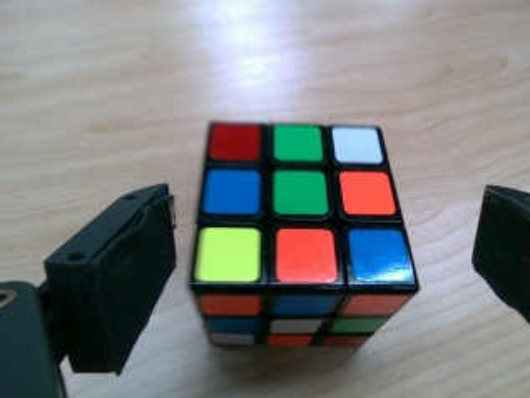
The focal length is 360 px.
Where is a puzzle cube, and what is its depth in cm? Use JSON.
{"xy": [303, 268], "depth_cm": 8.7}
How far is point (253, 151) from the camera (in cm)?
9.5
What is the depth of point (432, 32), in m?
0.255
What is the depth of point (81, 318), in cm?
6.6
